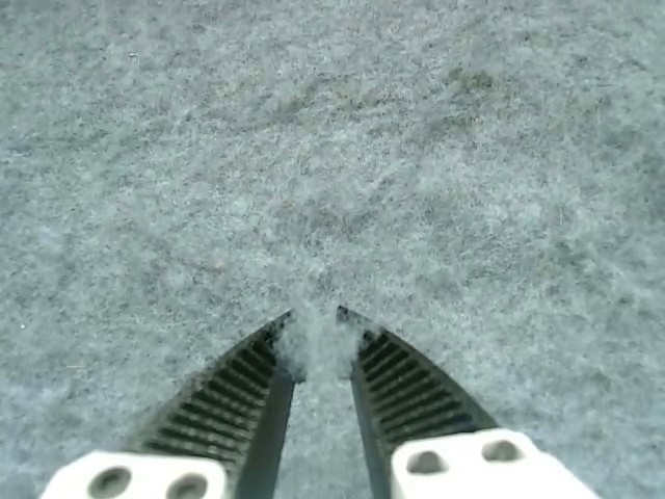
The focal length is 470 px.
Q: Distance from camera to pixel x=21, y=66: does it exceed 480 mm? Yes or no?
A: no
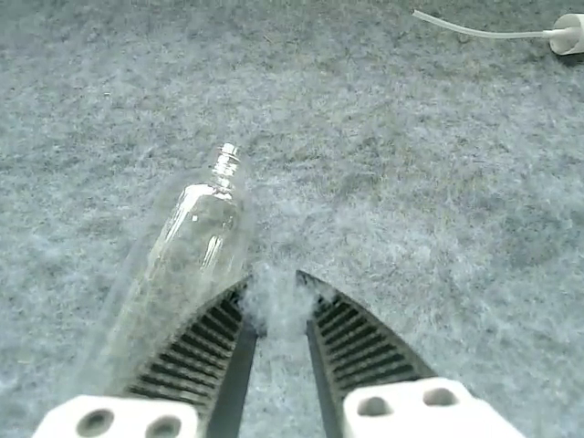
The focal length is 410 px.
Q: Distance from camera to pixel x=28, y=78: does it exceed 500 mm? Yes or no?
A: no
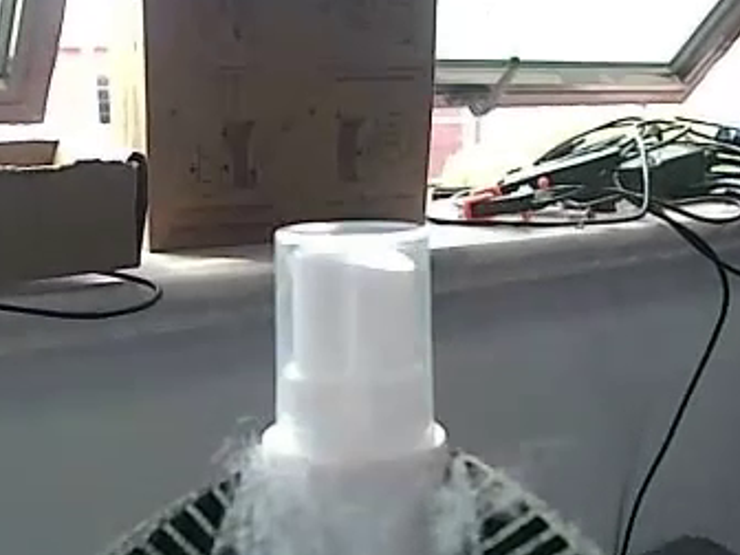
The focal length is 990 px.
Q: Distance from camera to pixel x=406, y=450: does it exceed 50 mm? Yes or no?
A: yes
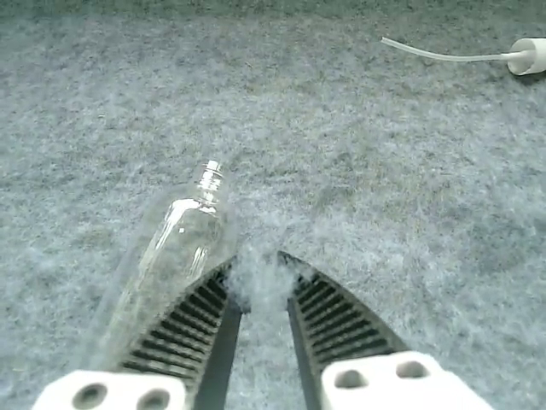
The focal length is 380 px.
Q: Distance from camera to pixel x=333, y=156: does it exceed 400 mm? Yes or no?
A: no
